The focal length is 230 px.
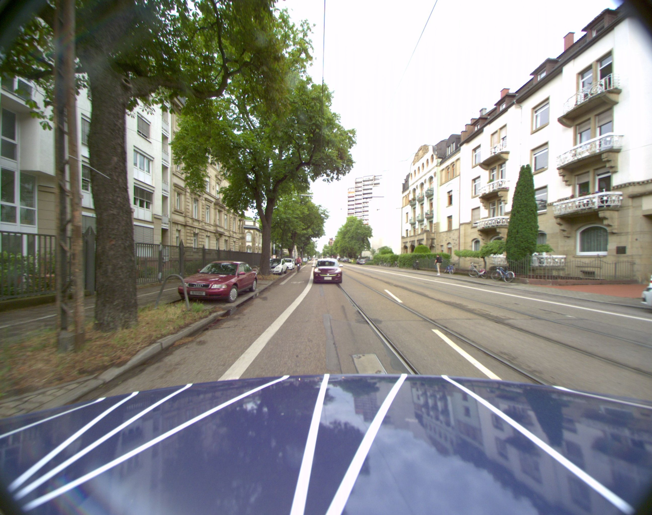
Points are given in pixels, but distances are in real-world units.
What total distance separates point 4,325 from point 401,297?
1081cm

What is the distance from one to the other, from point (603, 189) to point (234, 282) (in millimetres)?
25345

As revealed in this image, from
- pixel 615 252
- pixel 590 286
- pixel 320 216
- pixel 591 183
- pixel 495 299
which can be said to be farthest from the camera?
pixel 320 216

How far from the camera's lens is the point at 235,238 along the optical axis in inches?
1499

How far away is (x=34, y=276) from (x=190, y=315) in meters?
4.91

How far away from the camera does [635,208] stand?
13.0m

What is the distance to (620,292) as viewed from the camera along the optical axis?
10.5 meters

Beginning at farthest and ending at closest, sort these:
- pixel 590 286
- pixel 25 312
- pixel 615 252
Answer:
pixel 615 252, pixel 590 286, pixel 25 312

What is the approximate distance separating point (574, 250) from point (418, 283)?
11.9m

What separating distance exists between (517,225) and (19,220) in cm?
2699

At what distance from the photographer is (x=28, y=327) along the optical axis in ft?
16.2

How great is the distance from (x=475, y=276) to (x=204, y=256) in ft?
65.5

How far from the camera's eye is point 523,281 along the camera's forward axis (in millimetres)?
13483

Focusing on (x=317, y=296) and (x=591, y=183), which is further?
(x=591, y=183)

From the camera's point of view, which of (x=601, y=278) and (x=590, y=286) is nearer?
(x=590, y=286)

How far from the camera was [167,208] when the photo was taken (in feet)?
69.1

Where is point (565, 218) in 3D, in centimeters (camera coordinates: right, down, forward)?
(1681, -293, 1614)

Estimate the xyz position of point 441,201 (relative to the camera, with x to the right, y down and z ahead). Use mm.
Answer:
(16704, -8543, 33611)

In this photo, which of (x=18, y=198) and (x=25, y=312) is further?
(x=18, y=198)

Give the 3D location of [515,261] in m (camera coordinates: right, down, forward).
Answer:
(12.01, 0.12, 14.62)

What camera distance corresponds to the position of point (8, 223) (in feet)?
35.4

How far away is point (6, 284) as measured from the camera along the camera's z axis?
6158 mm

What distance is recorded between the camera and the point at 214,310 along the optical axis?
7.48 meters
